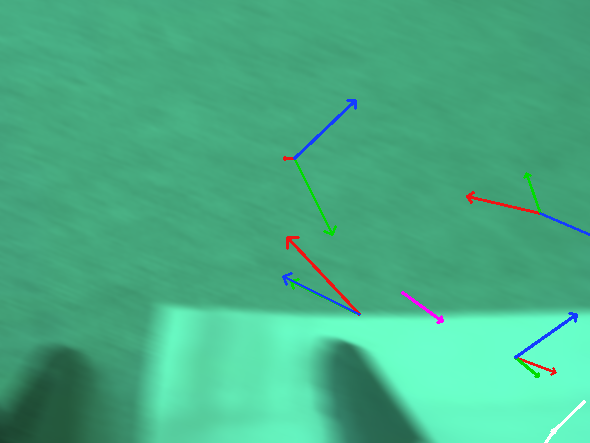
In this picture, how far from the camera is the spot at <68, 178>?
about 10.5 centimeters
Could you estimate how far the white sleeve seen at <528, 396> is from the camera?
about 10.3 centimeters
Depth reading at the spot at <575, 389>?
about 10.4 centimeters
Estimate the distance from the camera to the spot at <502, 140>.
about 12.3 centimeters
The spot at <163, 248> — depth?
about 10.2 centimeters
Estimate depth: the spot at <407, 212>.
about 11.3 centimeters
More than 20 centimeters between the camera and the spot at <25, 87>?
no
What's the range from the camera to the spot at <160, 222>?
about 10.4 centimeters
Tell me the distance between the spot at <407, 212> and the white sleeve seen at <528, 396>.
about 3.6 centimeters
